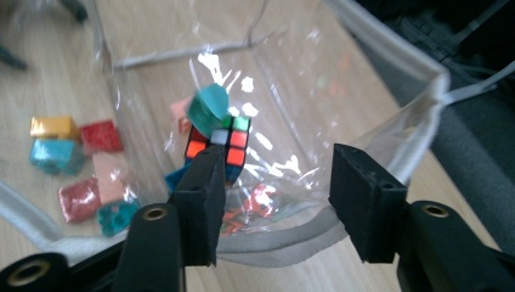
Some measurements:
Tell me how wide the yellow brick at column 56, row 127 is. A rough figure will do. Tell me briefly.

About 2 centimetres across.

